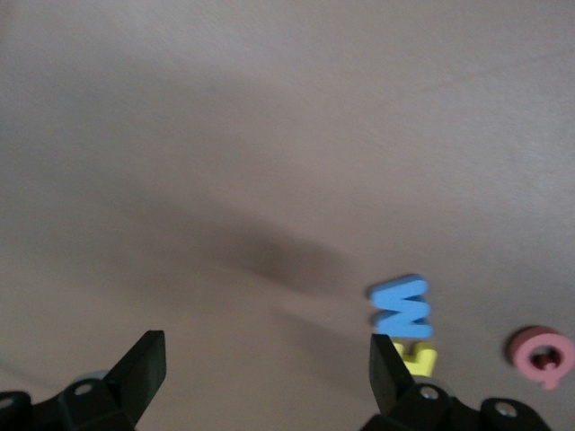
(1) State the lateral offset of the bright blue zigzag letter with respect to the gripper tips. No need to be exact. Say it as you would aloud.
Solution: Right seven centimetres
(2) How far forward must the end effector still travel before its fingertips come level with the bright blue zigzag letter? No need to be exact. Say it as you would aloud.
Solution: Four centimetres
